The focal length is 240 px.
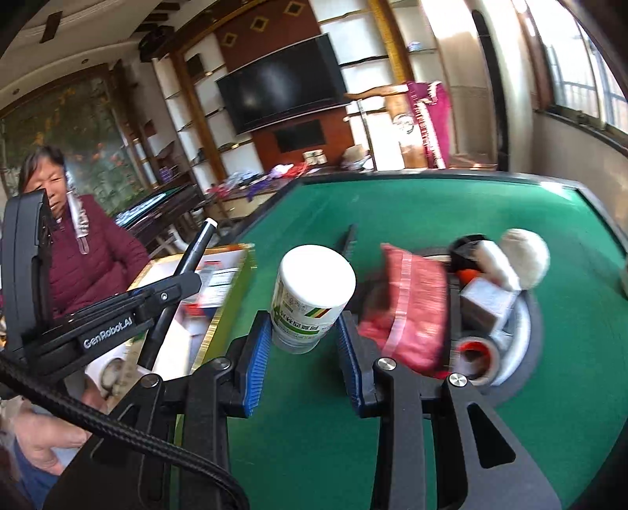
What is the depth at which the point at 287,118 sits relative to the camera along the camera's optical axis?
1891mm

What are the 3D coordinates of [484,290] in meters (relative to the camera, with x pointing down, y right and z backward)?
(0.031, 0.178, -0.184)

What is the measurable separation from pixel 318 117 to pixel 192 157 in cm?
157.0

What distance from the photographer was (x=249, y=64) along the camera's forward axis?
1.607m

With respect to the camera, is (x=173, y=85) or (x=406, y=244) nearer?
(x=406, y=244)

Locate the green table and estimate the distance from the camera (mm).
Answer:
(412, 212), 402 mm

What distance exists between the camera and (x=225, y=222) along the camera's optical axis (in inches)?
92.53

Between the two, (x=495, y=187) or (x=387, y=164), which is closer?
(x=495, y=187)

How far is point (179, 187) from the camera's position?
1625 mm

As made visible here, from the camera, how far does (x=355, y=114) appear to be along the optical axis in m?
1.737

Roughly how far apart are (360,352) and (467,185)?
52.0cm

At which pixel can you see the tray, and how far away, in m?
(220, 314), 0.264 m

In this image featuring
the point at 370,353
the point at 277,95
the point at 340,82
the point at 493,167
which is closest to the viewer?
the point at 370,353

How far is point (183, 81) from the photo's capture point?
188.7cm

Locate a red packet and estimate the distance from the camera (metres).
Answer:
[408,310], 0.190 metres

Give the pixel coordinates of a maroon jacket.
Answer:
(90,259)

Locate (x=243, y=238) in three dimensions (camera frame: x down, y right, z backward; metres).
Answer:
(-0.042, -0.122, -0.508)

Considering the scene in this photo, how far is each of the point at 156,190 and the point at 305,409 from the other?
305.5 cm

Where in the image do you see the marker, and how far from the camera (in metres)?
(188, 255), 0.202 metres

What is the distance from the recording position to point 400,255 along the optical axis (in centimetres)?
26.3

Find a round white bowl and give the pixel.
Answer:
(518,337)

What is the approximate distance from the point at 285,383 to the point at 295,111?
212.1 centimetres

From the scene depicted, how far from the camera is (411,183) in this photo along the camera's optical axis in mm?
498
